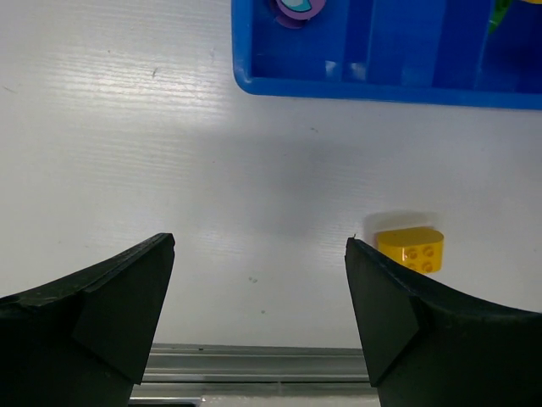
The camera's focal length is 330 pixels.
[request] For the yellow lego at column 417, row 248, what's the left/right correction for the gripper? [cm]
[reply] right by 13.9 cm
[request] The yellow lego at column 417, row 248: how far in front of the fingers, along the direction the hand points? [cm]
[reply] 8.2 cm
